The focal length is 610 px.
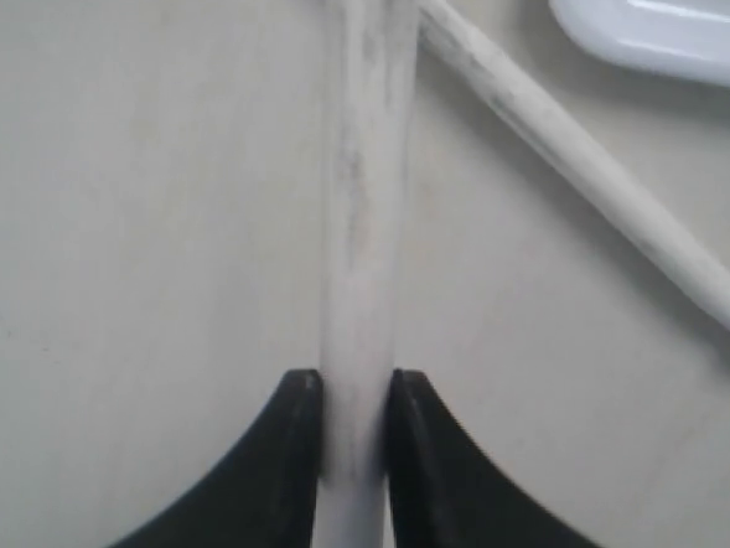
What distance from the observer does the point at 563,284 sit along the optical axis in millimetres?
215

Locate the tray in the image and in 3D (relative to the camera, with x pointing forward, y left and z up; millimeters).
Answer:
[655, 34], at (169, -80, 66)

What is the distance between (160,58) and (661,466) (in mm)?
238

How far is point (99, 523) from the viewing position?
31.8 centimetres

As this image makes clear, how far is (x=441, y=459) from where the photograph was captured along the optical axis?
0.280 ft

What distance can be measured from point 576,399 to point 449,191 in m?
0.10

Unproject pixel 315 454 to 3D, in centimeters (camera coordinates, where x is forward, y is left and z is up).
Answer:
(10.3, 0.8, -3.0)

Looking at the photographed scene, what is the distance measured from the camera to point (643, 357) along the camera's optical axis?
0.733 ft

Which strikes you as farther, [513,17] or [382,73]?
[513,17]

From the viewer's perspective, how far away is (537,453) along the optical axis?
251mm

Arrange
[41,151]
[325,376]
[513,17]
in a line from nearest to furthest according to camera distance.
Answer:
1. [325,376]
2. [513,17]
3. [41,151]

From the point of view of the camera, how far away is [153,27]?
0.19 meters

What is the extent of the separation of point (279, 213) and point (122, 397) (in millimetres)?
122

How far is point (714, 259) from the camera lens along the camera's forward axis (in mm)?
201

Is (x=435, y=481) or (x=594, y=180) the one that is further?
(x=594, y=180)

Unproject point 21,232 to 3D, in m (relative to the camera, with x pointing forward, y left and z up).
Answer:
(0.241, 0.136, 0.016)

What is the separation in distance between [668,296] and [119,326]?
211 millimetres

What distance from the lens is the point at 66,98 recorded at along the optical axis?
8.29 inches
